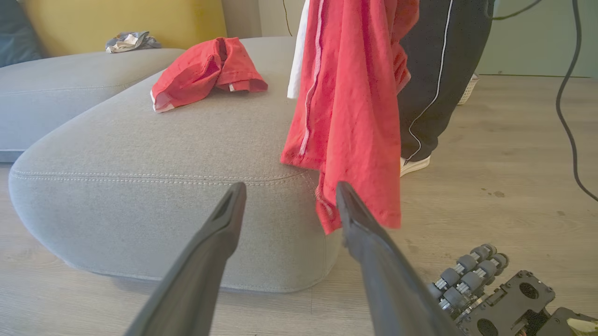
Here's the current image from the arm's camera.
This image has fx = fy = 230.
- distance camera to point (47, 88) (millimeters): 682
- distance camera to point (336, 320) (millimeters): 449
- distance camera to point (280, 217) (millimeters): 297
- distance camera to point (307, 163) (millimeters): 282
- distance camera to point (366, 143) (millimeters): 216
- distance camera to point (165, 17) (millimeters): 983
